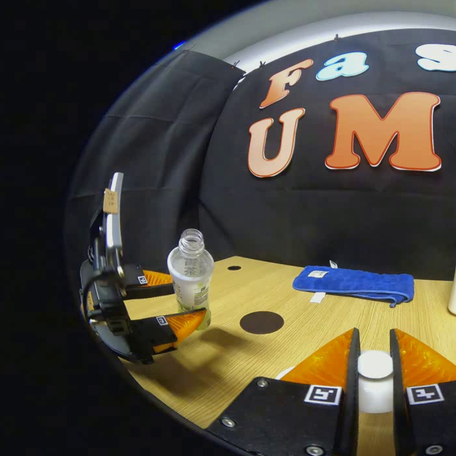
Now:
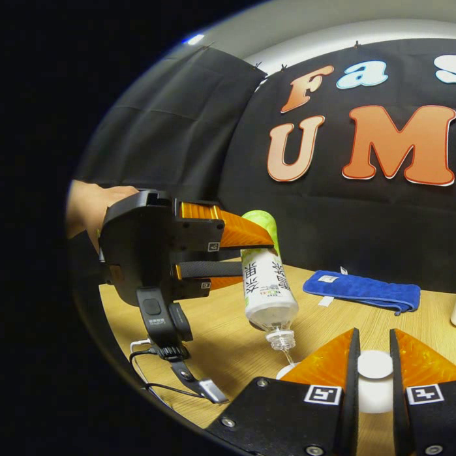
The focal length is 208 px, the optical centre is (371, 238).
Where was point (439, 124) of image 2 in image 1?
[423, 110]
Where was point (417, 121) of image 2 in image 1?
[400, 107]
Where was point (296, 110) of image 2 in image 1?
[275, 105]
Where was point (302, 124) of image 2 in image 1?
[282, 118]
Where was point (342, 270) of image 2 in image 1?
[332, 264]
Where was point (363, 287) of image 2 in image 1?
[355, 280]
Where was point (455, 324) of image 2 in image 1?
[453, 312]
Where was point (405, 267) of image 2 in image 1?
[396, 257]
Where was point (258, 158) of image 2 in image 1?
[238, 156]
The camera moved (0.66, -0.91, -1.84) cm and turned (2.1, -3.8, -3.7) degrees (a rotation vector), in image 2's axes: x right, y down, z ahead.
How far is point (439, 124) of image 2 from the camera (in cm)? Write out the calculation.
Match in image 1: (423, 110)
Lens distortion: too large to triangulate
Depth by eye ≈ 49.7 cm
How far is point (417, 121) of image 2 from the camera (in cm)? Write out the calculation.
Match in image 1: (400, 107)
Lens distortion: too large to triangulate
Depth by eye ≈ 52.0 cm
